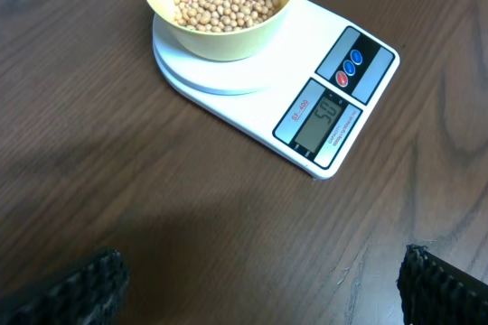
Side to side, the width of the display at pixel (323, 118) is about 0.02 meters.
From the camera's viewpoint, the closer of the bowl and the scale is the bowl.
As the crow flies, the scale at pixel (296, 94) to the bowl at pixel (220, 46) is 0.08 meters.
